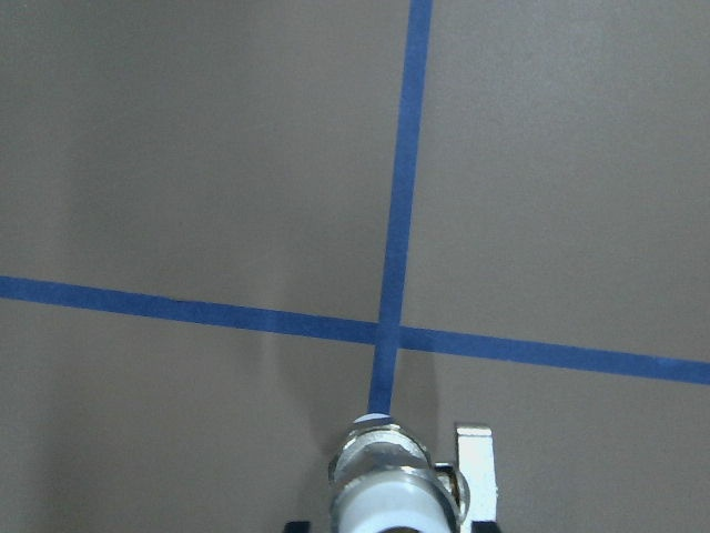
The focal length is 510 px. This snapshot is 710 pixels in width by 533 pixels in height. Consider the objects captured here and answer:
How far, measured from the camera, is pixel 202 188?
0.762 ft

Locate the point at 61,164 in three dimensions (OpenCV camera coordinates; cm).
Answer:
(-13.3, -4.7, 23.3)

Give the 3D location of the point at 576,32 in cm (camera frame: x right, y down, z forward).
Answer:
(10.0, -10.6, 23.2)

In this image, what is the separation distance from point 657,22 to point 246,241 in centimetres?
21.0

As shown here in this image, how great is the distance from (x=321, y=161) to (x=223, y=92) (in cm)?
5.4

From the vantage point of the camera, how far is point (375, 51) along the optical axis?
23.2 centimetres

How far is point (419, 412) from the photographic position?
231 millimetres

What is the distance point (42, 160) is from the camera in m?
0.233

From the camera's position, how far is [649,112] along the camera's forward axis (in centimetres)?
23.1

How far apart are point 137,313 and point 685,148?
0.845ft

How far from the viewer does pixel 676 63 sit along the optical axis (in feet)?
0.758

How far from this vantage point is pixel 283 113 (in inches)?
9.14

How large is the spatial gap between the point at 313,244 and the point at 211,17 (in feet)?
0.371

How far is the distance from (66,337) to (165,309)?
4.7cm

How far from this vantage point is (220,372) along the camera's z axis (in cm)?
23.2

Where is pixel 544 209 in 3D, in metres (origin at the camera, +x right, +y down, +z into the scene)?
(0.085, -0.027, 0.231)

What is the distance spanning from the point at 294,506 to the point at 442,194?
15.5 centimetres

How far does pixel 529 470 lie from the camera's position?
23.0cm
